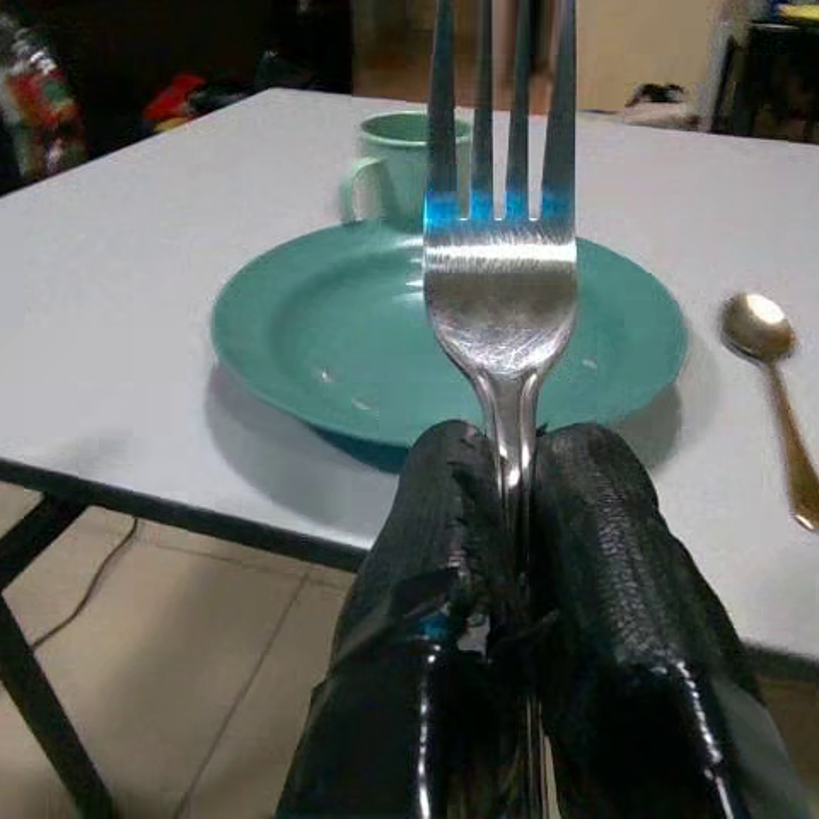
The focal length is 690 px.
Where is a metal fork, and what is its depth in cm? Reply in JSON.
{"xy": [500, 280], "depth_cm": 11.8}
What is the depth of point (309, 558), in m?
0.252
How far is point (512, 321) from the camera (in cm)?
11.5
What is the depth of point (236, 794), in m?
0.799
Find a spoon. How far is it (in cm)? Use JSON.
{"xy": [758, 331], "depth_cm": 34.1}
